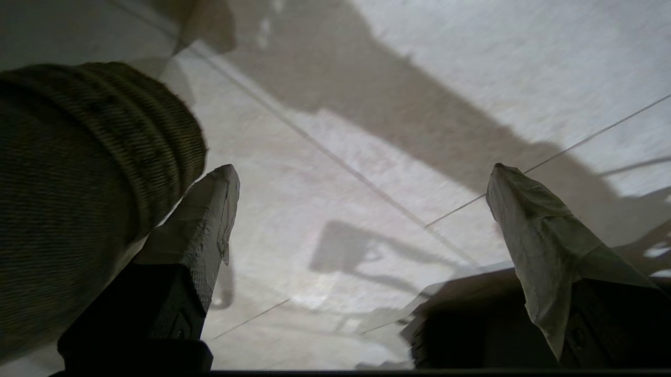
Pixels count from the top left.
(1) the depth at the spot at pixel <533, 354>? Use mm. Format: JSON
Solution: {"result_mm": 511}
(2) How far is the spot at pixel <235, 241> from the spot at pixel <130, 53>? Use mm. Format: JSON
Solution: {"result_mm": 291}
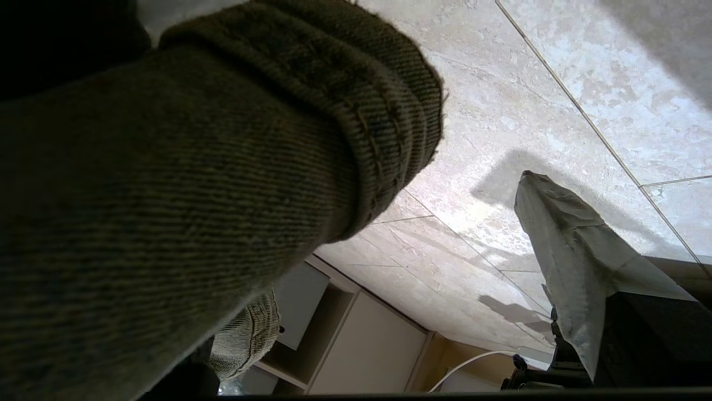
(3) the depth at the spot at pixel <562, 179>? Use mm. Format: JSON
Solution: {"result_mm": 414}
(4) How far is the spot at pixel <562, 179> from the spot at pixel <432, 52>? Use mm. Format: JSON
Solution: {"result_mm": 207}
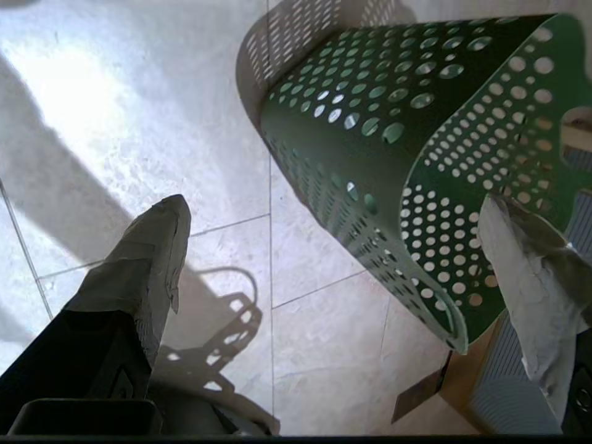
(5) the depth at the spot at pixel <331, 73>? Use mm. Format: JSON
Solution: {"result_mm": 483}
(6) How far is the spot at pixel <331, 73> from the spot at pixel <338, 98>? Use mm. Format: JSON
Solution: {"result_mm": 69}
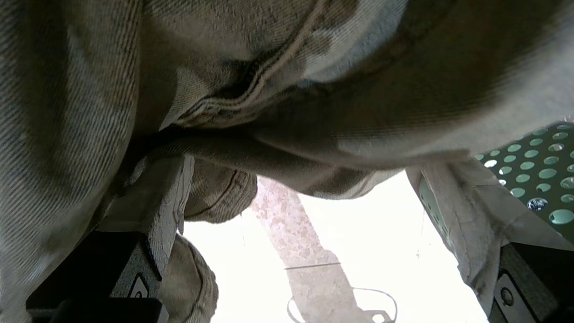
(7) the depth at the spot at pixel <507, 165>? Use mm. Format: JSON
Solution: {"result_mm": 403}
(8) How far is the spot at pixel <212, 255> from the spot at pixel <557, 192>? Use mm. Format: JSON
Solution: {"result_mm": 495}
